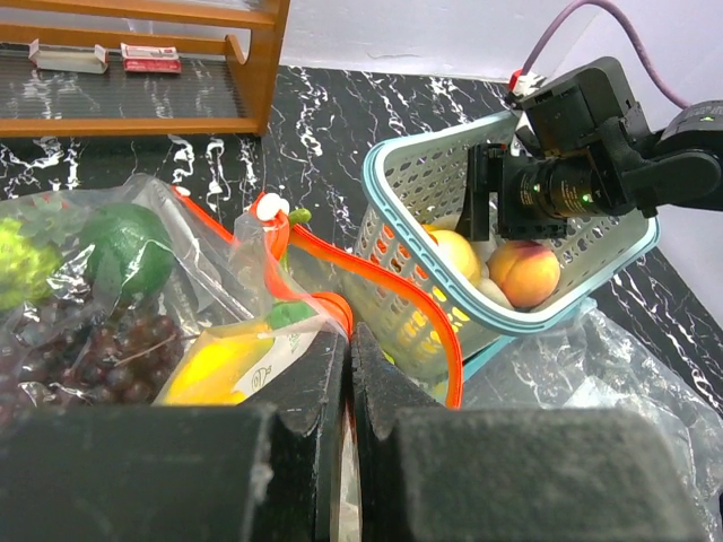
> If you measured from the camera, would point (180, 26) or point (69, 244) be closer? Tell me briefly.
Point (69, 244).
> Which one's further back, point (273, 26) or point (599, 293)? Tell me briefly.
Point (599, 293), I'd say.
> What is the distance between the camera and point (594, 131)? Give it in millimetres. Tell me briefly.
It's roughly 335 mm from the lens.
> Which has the lower depth value, point (289, 297) or point (549, 173)? Tell me briefly.
Point (289, 297), it seems.
> Please determine how far apart point (180, 26) and point (599, 293) are. Give it in millimetres. Tell me briefly.
It comes to 682 mm.
